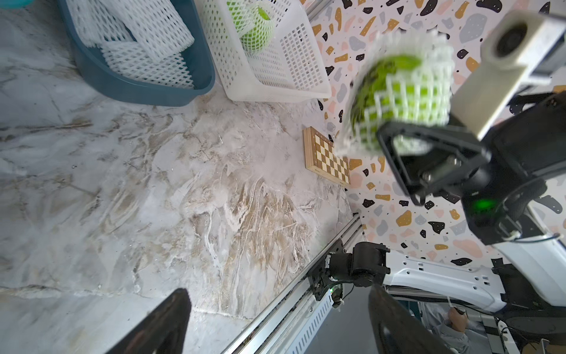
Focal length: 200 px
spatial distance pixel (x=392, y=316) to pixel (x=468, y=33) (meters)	0.778
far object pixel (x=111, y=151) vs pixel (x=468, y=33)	pixel (x=468, y=33)
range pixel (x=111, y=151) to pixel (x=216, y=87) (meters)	0.222
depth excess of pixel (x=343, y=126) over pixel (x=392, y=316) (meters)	0.114
